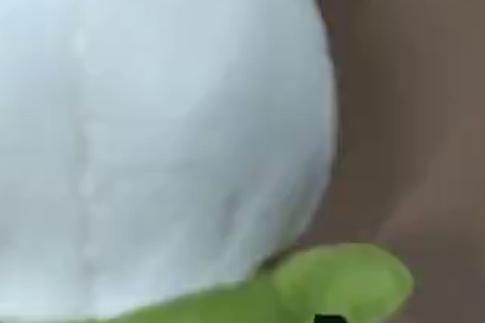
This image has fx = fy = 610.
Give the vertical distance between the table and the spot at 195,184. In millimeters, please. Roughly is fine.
86
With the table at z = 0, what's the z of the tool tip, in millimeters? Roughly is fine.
69
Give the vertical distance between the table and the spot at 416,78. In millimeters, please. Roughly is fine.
0
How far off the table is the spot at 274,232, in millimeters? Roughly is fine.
69
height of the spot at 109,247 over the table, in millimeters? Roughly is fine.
87
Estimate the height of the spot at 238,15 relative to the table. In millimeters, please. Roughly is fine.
83
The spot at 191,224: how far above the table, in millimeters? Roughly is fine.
84
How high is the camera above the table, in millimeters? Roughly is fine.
224
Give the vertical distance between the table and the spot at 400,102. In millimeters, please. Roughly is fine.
0
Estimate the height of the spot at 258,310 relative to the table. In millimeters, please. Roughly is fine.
74
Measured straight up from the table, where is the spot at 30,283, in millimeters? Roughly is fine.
85
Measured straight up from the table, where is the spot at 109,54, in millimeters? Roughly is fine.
91
